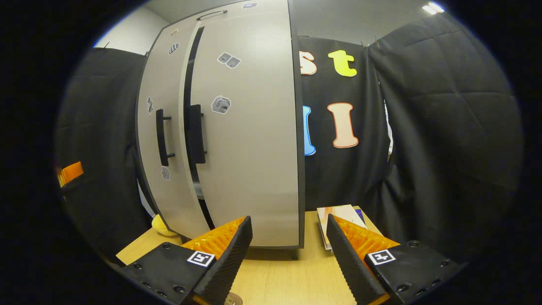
Relative to the camera, the point at 305,37 sits at a depth of 0.810 m.
Relative to the camera, the cabinet seen at 228,119 sits at a depth of 0.305 m.
Relative to the camera, the point at 302,193 sits at a depth of 0.345 m.
Relative to the camera, the point at 238,146 sits at a depth of 0.318 m.
Relative to the camera, the point at 278,152 sits at a depth of 0.325 m.
Relative to the camera, the point at 326,54 sits at a depth of 0.825 m.
